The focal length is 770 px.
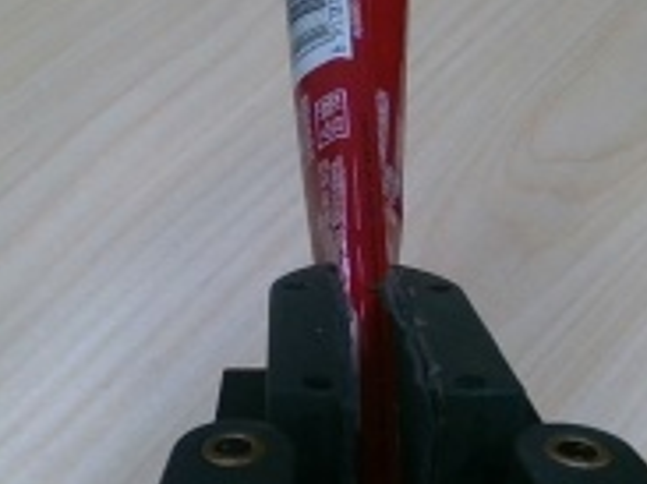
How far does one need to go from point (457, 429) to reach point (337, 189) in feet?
0.14

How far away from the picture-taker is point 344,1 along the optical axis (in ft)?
0.39

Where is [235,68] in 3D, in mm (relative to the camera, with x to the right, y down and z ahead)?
(-29, -55, 250)

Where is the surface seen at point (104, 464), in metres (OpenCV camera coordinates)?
(-0.053, 0.054, 0.182)

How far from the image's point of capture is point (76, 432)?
18.6 cm

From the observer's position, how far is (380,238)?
0.354 feet

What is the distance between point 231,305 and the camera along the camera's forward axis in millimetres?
205

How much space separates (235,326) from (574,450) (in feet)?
0.45

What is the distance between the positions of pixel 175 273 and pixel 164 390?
34 mm

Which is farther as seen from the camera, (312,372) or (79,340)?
(79,340)

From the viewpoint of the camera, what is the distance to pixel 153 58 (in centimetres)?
25.2

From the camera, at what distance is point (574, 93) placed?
248mm

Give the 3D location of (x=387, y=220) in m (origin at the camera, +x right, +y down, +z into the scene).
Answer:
(0.009, -0.003, 0.111)

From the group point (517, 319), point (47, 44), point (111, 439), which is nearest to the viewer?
point (111, 439)

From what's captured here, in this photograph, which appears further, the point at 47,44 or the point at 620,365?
the point at 47,44

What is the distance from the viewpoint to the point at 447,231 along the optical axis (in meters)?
0.22

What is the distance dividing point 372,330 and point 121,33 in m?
0.19

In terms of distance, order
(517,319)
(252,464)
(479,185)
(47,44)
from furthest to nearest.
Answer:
(47,44), (479,185), (517,319), (252,464)

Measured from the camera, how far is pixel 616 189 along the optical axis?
229mm

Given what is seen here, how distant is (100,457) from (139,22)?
149 millimetres

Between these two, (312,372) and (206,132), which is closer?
(312,372)

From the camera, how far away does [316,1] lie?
0.395 ft
